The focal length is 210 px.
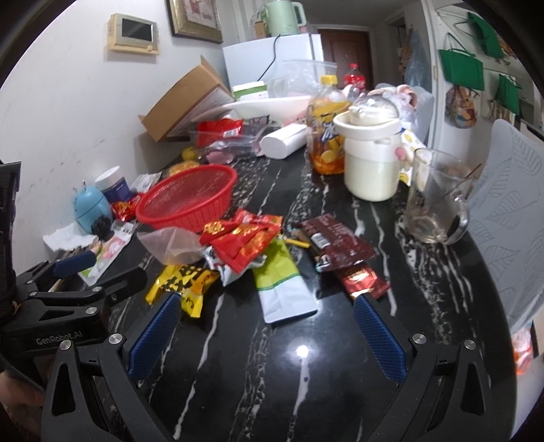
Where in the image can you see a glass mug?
(437, 204)

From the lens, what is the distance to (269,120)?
0.636 metres

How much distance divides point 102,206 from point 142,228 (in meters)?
0.118

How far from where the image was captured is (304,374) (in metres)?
0.146

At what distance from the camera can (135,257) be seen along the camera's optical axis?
0.291 m

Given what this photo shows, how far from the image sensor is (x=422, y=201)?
0.200 meters

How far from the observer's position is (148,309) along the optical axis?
0.215 meters

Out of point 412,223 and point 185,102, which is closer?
point 412,223

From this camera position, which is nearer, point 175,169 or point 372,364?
point 372,364

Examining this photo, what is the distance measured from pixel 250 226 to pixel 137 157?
51.7 cm

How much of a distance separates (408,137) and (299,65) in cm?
41.3

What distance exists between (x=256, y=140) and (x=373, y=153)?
0.327 m

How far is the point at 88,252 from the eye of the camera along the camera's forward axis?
163 mm

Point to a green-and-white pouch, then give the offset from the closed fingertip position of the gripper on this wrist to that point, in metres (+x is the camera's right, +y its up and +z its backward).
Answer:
[282,286], offset (0.014, -0.019, -0.081)

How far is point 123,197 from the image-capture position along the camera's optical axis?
415 mm

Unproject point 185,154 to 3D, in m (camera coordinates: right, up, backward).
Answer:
(-0.239, 0.227, -0.547)

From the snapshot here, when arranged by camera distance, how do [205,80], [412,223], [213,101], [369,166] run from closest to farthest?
[412,223] < [369,166] < [205,80] < [213,101]

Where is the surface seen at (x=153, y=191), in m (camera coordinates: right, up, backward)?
(-0.213, 0.075, -0.344)

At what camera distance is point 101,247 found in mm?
316
